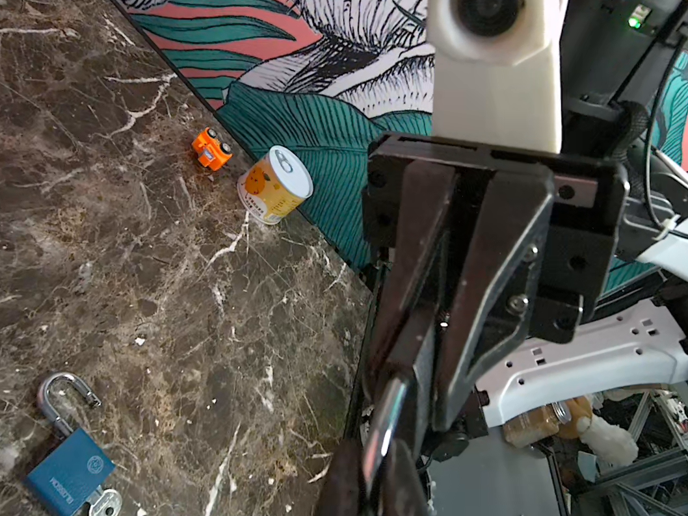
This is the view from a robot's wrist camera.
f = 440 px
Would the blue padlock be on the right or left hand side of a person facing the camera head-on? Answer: right
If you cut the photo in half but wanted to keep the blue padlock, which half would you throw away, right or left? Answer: right
